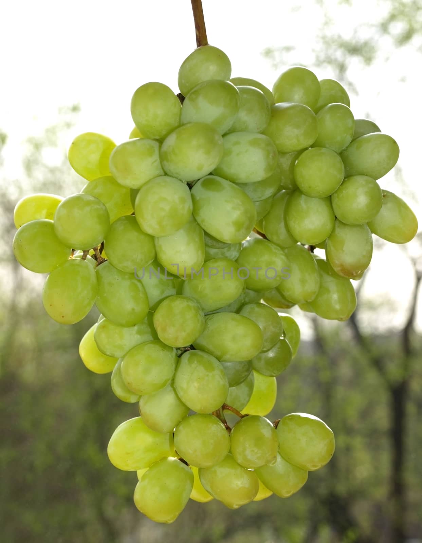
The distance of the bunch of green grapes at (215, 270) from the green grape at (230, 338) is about 2.7 centimetres.
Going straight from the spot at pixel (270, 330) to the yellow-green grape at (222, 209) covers 5.7 centimetres.
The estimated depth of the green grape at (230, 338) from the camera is 27.8 centimetres.
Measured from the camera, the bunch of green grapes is 28.2 centimetres away.
